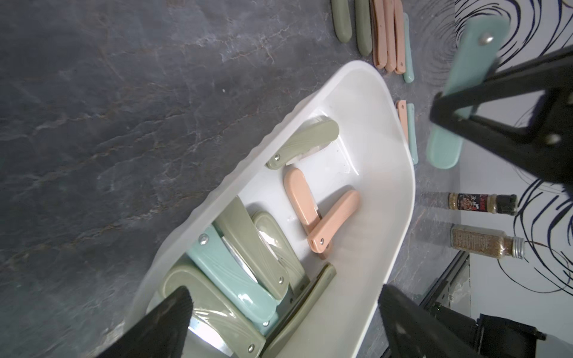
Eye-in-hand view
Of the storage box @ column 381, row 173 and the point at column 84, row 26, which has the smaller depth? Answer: point at column 84, row 26
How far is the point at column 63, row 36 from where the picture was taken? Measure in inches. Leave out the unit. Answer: 4.2
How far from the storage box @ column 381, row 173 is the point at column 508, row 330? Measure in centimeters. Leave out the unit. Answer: 34.3
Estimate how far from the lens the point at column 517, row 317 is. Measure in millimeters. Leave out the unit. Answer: 532
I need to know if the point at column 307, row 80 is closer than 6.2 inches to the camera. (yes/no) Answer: No.
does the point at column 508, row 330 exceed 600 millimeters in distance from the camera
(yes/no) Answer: No.
